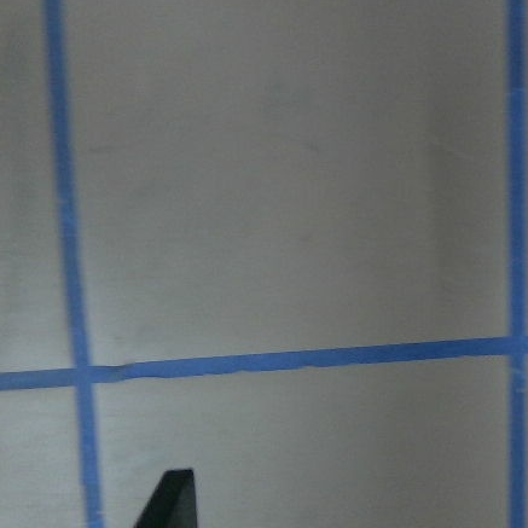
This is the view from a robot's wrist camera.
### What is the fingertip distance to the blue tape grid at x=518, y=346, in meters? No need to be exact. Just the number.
0.18

